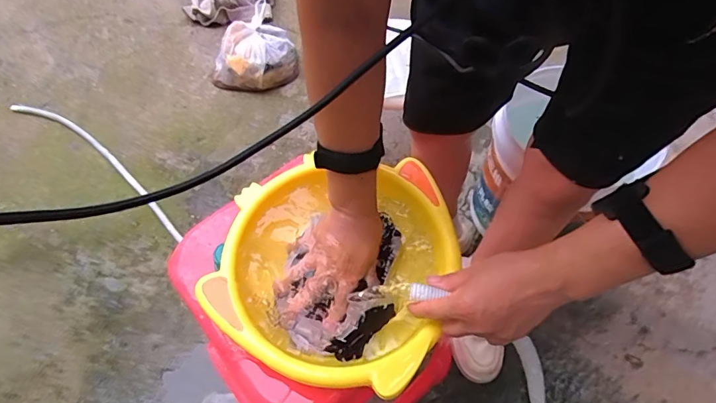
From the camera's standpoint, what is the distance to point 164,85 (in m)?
1.359

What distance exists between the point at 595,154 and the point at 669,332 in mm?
651

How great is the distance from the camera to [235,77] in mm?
1303

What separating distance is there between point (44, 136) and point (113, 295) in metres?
0.656

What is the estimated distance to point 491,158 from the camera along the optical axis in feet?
3.097

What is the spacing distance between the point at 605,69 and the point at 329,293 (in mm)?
404

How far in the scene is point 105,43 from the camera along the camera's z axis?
1.423 meters

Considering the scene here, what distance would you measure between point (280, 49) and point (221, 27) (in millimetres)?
383

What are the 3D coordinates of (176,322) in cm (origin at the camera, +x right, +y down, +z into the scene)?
(-41.7, 27.7, 100.8)

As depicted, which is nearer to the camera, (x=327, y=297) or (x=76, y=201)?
(x=327, y=297)

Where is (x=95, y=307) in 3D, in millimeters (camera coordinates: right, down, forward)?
(-617, 247, 1020)

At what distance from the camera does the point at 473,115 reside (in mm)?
650

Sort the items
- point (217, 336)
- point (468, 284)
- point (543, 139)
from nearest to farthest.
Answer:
point (468, 284) → point (217, 336) → point (543, 139)

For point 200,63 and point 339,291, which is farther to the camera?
point 200,63

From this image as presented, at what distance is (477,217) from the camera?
1.086 m

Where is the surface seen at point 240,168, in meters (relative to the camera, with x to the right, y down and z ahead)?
(-0.341, -0.097, 1.256)

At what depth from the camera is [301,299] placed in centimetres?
48.6

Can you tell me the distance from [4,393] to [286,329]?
851mm

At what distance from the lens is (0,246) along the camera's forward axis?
44.55 inches

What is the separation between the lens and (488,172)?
3.273 ft

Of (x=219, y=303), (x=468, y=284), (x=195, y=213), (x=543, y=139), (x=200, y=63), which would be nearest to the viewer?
(x=468, y=284)

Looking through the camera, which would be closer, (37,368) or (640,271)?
(640,271)

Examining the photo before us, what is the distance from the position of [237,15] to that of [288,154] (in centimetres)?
51.8
